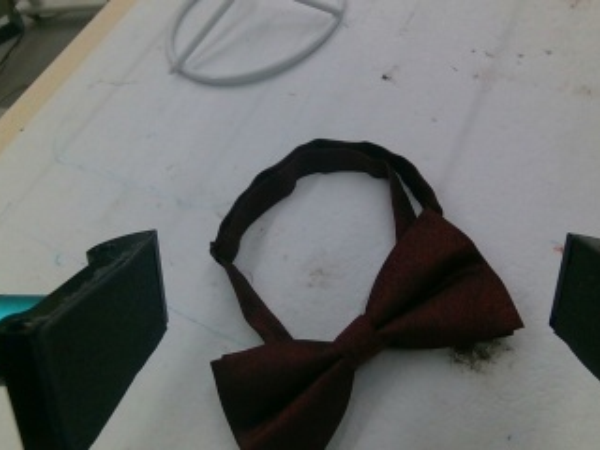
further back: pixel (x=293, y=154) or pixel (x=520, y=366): pixel (x=293, y=154)
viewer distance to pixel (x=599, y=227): 6.6in
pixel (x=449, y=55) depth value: 9.2in
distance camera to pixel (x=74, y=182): 10.3in
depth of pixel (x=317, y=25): 10.9in
